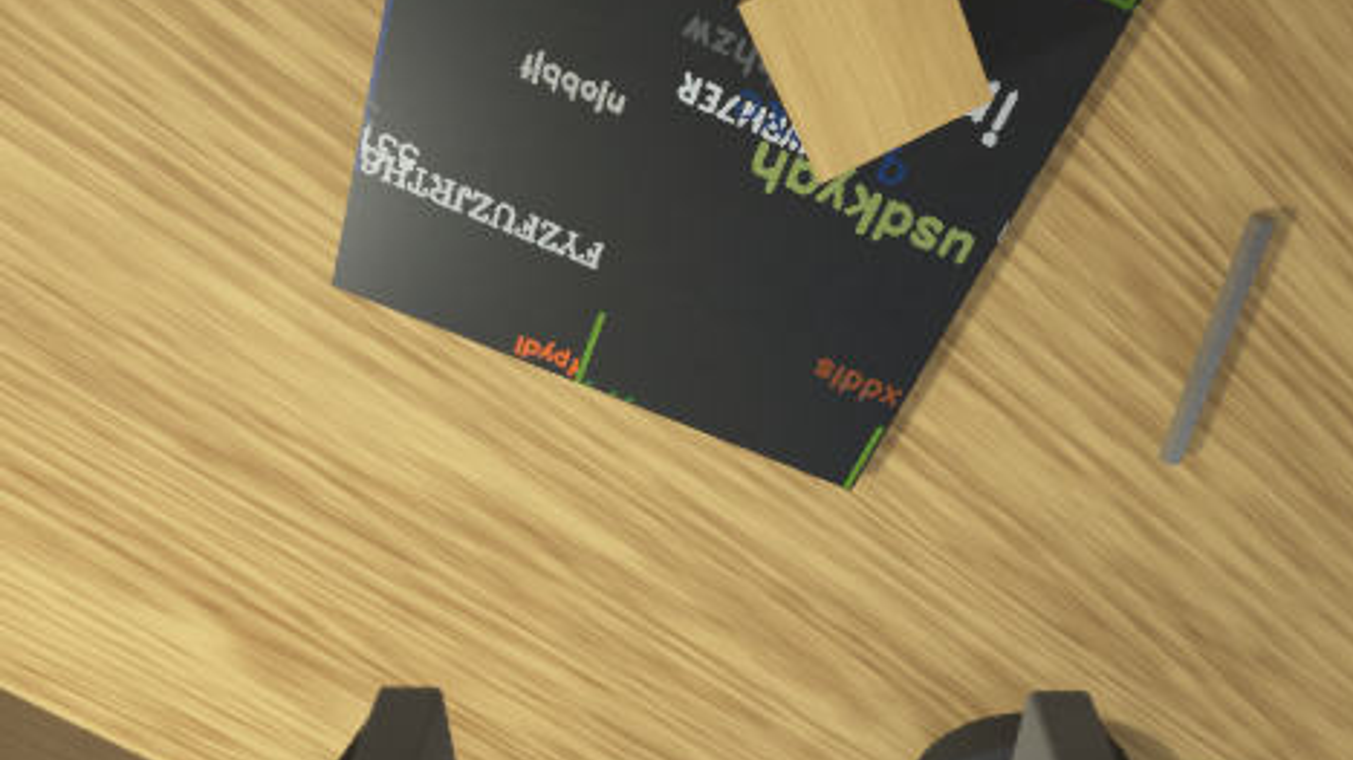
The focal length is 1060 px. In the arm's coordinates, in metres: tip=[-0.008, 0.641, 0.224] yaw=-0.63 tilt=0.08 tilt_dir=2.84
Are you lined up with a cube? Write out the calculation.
Cube: at (865, 65)
Spot straight below the gripper: (788, 204)
Error right in the picture ≈ 0.016 m
Error up in the picture ≈ 0.045 m
Picture right, in the arm's axes = (cos(yaw), sin(yaw)) = (cos(-0.63), sin(-0.63)) = (0.808, -0.589)
Picture up, in the arm's axes = (-sin(yaw), cos(yaw)) = (0.589, 0.808)
Move = error right * picture right + error up * picture up = 0.016 * (0.808, -0.589) + 0.045 * (0.589, 0.808) = (0.039, 0.027) m
Goal = tip + move = (-0.008, 0.641) + (0.039, 0.027) = (0.031, 0.668) m
Distance to move = sqrt(0.039^2 + 0.027^2) = 0.047 m
Lined up (within 0.02 m)? 0.047 >= 0.02, so no
